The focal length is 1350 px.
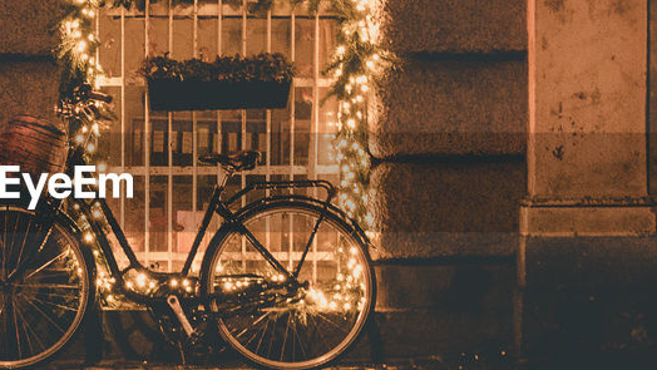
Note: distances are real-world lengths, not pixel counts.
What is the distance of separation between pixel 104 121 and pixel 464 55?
8.05ft

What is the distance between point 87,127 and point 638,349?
155 inches

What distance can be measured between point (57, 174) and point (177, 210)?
1.02 m

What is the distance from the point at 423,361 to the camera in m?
9.11

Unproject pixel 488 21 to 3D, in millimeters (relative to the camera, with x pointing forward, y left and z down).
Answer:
(9146, -1059, -1088)

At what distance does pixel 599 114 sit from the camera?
9.13 meters

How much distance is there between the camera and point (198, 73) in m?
8.86

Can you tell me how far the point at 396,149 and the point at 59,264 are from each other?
7.75ft

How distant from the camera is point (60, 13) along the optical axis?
8.71 m

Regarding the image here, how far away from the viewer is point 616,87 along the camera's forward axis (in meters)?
9.13

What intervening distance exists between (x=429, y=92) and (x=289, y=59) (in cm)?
96

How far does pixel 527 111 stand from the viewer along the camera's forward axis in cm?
924

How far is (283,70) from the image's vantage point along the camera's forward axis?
8.96m

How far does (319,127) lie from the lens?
9320 millimetres

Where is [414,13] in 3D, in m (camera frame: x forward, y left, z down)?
(9.06, -0.56, -1.14)

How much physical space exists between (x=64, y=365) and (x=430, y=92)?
303cm

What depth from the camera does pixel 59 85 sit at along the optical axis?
8773 millimetres

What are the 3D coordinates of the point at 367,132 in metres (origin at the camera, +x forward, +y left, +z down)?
(9.20, -0.26, -0.36)
